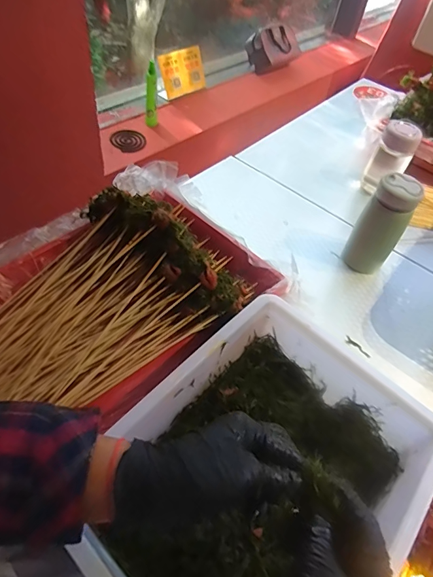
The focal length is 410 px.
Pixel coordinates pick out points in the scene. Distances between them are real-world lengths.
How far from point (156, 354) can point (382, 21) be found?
2336mm

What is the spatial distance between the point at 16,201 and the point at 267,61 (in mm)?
1195

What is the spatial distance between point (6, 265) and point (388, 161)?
2.108 ft

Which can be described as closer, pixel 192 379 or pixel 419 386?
pixel 192 379

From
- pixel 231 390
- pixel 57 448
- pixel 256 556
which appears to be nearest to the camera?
pixel 57 448

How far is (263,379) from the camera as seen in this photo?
1.635 ft

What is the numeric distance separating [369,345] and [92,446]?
41.4 cm

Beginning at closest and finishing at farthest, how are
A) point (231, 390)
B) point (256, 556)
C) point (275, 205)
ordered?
point (256, 556) < point (231, 390) < point (275, 205)

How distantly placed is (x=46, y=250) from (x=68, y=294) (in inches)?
3.87

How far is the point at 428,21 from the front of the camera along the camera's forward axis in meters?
1.388

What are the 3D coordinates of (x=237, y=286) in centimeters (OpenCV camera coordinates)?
(2.6, -0.4, 51.0)

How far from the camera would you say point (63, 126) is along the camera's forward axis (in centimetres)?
74.6

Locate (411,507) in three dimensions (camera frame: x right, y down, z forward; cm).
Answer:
(17.0, 18.8, 37.9)

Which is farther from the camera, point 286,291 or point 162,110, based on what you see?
point 162,110

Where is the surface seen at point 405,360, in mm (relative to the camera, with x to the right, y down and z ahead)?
(257, 95, 570)

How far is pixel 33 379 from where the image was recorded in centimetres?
42.9

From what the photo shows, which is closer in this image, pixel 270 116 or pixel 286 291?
pixel 286 291

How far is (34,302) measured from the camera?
0.468 meters

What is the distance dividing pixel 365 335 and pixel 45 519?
453 millimetres

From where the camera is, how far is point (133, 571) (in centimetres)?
38.2

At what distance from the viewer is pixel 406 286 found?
64.5 cm

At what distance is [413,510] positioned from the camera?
37.7cm

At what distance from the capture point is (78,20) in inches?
27.83
